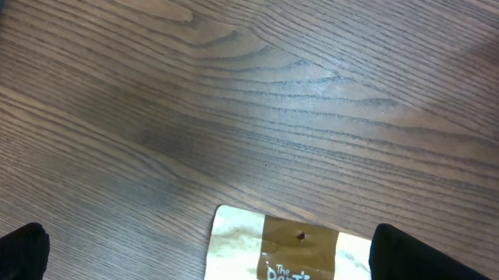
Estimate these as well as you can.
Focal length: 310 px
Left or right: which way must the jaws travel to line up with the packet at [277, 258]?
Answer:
Right
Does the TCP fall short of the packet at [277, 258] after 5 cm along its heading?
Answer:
Yes
